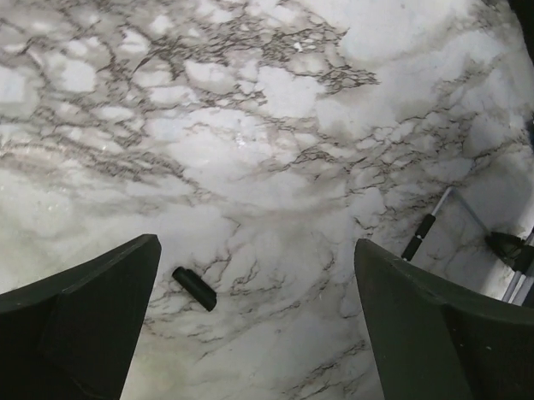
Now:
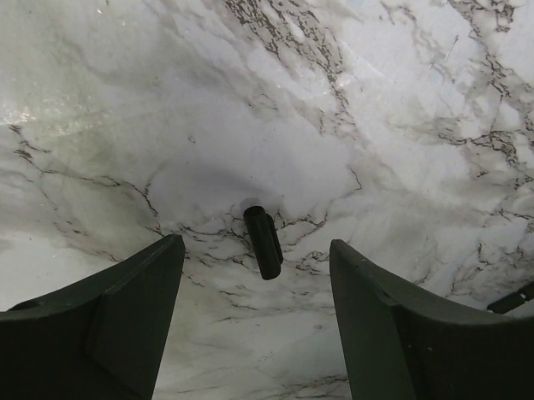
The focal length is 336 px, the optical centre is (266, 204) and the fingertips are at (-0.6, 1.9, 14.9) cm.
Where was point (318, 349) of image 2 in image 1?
[291, 348]
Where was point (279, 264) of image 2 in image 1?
[214, 298]
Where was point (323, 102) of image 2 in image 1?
[183, 190]
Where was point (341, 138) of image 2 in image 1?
[207, 203]
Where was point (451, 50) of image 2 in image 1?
[241, 127]
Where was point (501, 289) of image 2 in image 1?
[401, 239]
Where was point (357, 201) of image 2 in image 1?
[243, 233]
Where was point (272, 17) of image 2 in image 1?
[128, 165]
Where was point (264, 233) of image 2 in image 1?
[193, 282]
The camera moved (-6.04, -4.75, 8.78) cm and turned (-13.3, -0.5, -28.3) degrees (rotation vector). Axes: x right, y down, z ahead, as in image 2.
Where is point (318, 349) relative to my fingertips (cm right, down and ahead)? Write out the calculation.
Match in image 1: (291, 348)
Lens distortion: small
With the camera's turn undone = (291, 348) rotated by (13.3, 0.5, 28.3) degrees = (244, 261)
Shift in y = 261 - 349 = -88 px
Pixels from centre = 261 - 204 = 57 px
Depth = (focal length × move down - pixels from centre × move ahead) / shift = (336 × (-4.75) - 57 × 8.78) / (-88) = (-1596 - 500.46) / (-88) = -2096.46 / (-88) = 23.8 cm
Right of the camera = (x - centre x) × depth / focal length = (318 - 266) × 23.8 / 336 = 3.7 cm
Down from the camera = (y - centre y) × depth / focal length = (349 - 204) × 23.8 / 336 = 10.3 cm
Offset = (right, down, depth) - fingertips = (3.7, 10.3, 23.8) - (-0.6, 1.9, 14.9) = (4.3, 8.4, 8.9) cm
Between the fingers? no
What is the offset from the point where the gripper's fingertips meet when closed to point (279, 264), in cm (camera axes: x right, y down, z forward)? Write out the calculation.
Match in image 1: (214, 298)
Lens distortion: small
With the camera's turn undone = (214, 298) rotated by (13.3, 0.5, 28.3) degrees = (200, 187)
Shift in x = 200 - 279 = -79 px
Pixels from centre = 200 - 266 = -66 px
Depth = (focal length × move right - pixels from centre × move ahead) / shift = (336 × (-6.04) - (-66) × 8.78) / (-79) = (-2029.44 - (-579.48)) / (-79) = -1449.96 / (-79) = 18.4 cm
Right of the camera = (x - centre x) × depth / focal length = (279 - 266) × 18.4 / 336 = 0.7 cm
Down from the camera = (y - centre y) × depth / focal length = (264 - 204) × 18.4 / 336 = 3.3 cm
Offset = (right, down, depth) - fingertips = (0.7, 3.3, 18.4) - (-0.6, 1.9, 14.9) = (1.3, 1.4, 3.5) cm
Between the fingers? no
